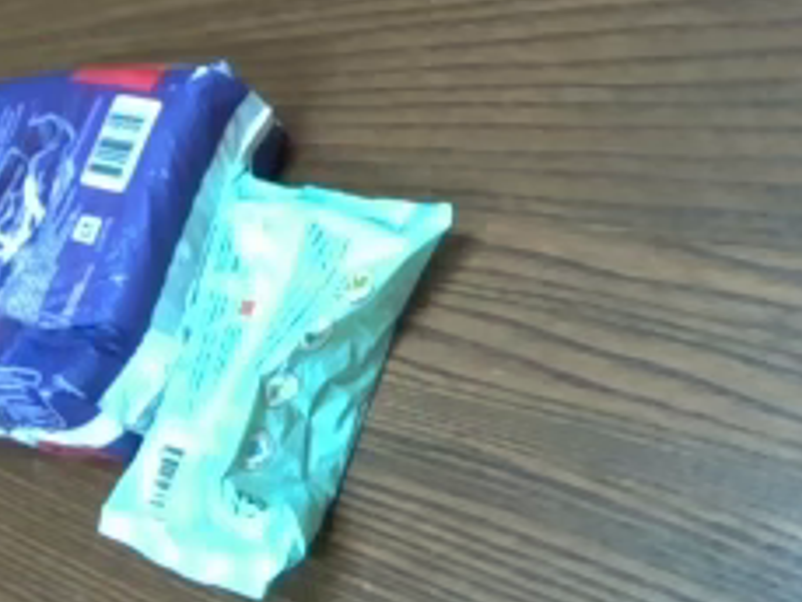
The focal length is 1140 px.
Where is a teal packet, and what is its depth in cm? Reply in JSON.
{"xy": [313, 260], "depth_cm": 34.1}
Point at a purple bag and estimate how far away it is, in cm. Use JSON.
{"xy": [26, 313], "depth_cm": 35.8}
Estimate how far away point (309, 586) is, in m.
0.336
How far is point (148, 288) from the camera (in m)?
0.349
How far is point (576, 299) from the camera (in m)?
0.327
